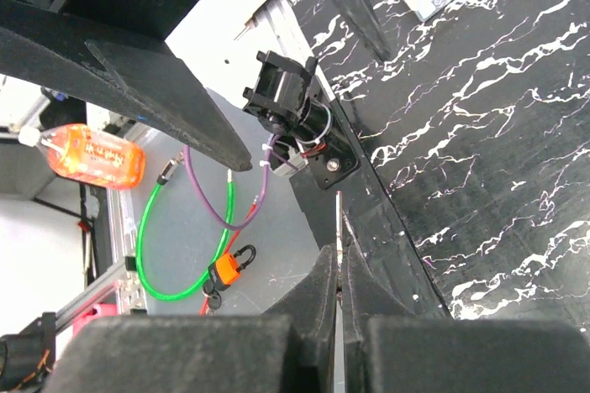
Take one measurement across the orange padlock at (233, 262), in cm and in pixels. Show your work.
Real span ~ 8.5 cm
Edges: (212, 282), (252, 246)
Span in pixels = sqrt((252 - 212)**2 + (282 - 246)**2) = 54 px
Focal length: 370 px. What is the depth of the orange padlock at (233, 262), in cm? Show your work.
Depth = focal length * real span / span in pixels = 370 * 8.5 / 54 = 58.2 cm
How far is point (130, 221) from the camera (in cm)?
76.1
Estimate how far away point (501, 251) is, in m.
0.386
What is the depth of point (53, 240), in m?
2.170
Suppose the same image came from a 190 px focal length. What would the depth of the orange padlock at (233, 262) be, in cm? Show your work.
Depth = focal length * real span / span in pixels = 190 * 8.5 / 54 = 29.9 cm
